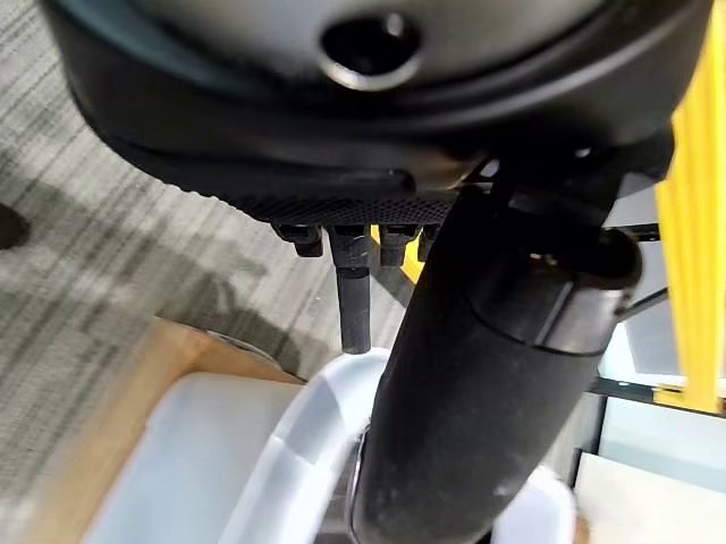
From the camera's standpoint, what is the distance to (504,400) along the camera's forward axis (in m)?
0.067

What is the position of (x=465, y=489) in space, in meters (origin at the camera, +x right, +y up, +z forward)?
(0.019, -0.045, 0.077)

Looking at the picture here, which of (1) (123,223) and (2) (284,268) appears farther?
(2) (284,268)

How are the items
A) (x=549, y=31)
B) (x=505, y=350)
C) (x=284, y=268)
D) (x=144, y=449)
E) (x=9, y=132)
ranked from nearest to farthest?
(x=549, y=31), (x=505, y=350), (x=144, y=449), (x=9, y=132), (x=284, y=268)

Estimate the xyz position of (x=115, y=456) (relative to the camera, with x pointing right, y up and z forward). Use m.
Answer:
(-0.291, -0.188, 0.377)

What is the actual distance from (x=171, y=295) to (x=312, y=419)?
0.449 meters

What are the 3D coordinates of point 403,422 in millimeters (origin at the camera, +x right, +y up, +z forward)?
(5, -31, 78)

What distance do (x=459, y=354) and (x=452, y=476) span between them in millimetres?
30

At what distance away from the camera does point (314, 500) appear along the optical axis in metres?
0.159

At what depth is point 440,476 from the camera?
0.076 metres

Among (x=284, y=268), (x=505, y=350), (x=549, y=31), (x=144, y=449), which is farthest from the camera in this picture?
(x=284, y=268)

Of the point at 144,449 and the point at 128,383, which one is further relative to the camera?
the point at 128,383

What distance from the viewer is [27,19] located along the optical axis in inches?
15.77

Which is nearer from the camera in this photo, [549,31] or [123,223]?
[549,31]

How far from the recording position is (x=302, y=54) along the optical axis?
0.142ft

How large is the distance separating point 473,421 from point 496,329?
0.069ft

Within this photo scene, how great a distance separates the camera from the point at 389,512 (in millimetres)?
84

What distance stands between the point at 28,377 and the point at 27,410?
0.041 m

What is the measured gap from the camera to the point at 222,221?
562mm

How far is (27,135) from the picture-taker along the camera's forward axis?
1.345 feet

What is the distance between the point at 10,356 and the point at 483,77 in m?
0.592

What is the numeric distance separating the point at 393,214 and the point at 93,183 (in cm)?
53.8

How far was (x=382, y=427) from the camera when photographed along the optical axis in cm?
8.4
